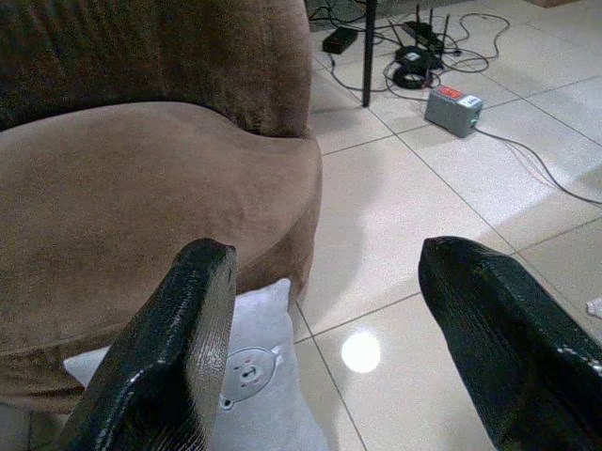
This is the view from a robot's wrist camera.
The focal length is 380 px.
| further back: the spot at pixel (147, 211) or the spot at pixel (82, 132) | the spot at pixel (82, 132) |
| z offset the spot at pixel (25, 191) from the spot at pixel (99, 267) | 7 cm |
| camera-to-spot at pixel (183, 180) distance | 57 cm |
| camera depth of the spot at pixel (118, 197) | 54 cm |
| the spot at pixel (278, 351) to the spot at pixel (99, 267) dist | 25 cm |
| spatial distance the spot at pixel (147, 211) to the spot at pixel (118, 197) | 5 cm |
